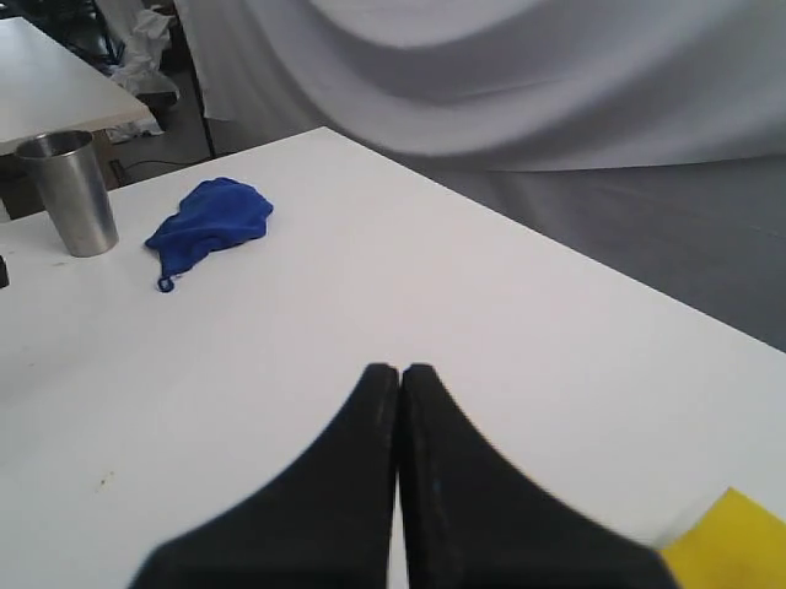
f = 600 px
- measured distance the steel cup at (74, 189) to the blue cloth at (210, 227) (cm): 16
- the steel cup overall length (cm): 16
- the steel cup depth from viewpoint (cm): 73
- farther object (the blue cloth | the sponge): blue cloth
